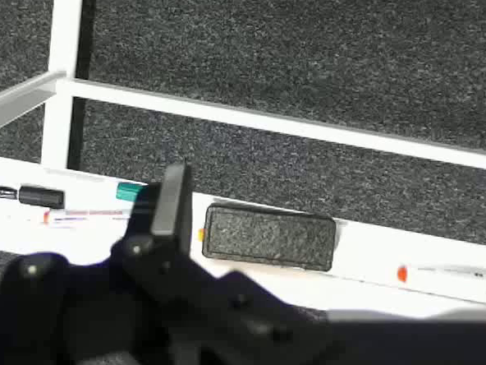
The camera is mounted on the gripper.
The distance between the lens and the dark eraser near <253, 234> is 54 cm.
The true width of the dark eraser near <253, 234> is 5 cm.
Measured end to end, the dark eraser near <253, 234> is approximately 13 cm.
